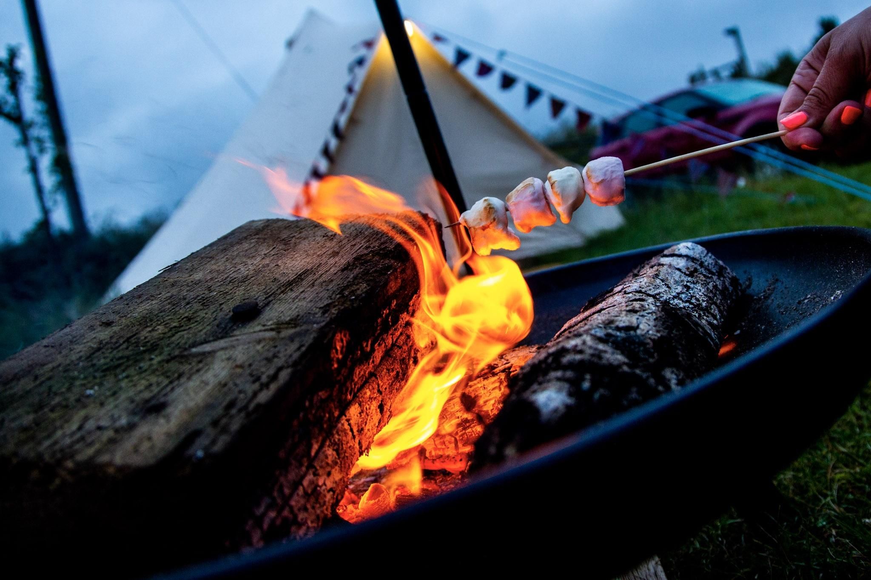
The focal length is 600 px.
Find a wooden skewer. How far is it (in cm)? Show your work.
Pixel: (691, 156)
Edges: (445, 226), (785, 130)
Span in pixels = √((785 − 445)² + (226 − 130)²) = 353 px
Real span ≈ 25.5 cm
Depth = focal length × real span / span in pixels = 600 × 25.5 / 353 = 43.3 cm
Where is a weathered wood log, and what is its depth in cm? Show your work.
Pixel: (619, 353)
Edges: (473, 462), (729, 272)
Span in pixels = √((729 − 473)² + (462 − 272)²) = 319 px
Real span ≈ 19.5 cm
Depth = focal length × real span / span in pixels = 600 × 19.5 / 319 = 36.7 cm
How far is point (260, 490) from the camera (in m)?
0.309
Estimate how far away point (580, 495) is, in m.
0.275
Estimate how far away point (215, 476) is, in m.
0.285
